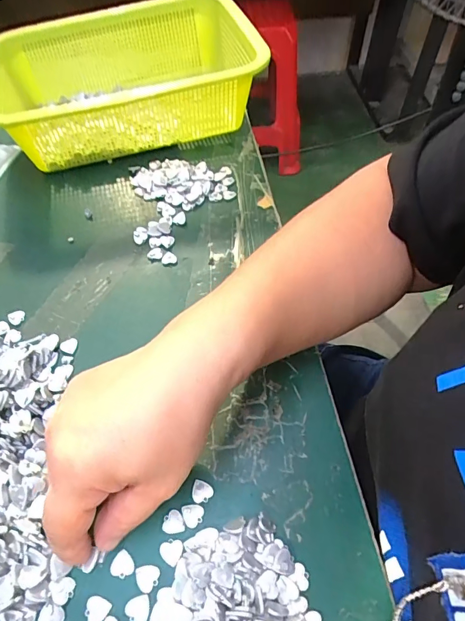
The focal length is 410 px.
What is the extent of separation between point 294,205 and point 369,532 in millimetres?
1496

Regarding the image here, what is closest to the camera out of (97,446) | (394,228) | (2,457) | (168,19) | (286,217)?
(97,446)

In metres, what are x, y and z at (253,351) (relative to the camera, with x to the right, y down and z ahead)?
(0.011, 0.021, 0.209)

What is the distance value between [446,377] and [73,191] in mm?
362

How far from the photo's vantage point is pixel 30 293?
1.069ft

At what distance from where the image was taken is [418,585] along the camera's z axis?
16.3 centimetres

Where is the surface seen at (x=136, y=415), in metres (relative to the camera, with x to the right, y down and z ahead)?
(-0.042, 0.046, 0.177)

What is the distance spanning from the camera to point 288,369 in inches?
11.00

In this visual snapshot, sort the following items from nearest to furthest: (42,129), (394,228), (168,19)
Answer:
1. (394,228)
2. (42,129)
3. (168,19)

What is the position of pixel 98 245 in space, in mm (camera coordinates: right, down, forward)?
(-117, -56, 359)

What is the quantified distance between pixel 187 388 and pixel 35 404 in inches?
5.03

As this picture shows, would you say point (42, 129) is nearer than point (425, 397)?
No

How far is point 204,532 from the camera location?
21.6 cm

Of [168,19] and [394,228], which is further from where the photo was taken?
[168,19]

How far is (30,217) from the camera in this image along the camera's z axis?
38.0 cm

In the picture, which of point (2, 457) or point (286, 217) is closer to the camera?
point (2, 457)

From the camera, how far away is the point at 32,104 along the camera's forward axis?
1.544 ft

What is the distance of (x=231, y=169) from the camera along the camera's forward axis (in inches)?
16.33

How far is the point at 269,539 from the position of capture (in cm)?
21.2

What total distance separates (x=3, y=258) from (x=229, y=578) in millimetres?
305

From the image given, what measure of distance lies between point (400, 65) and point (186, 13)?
1.77 meters

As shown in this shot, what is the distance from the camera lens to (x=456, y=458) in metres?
0.15

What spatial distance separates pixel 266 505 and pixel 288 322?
10.4cm
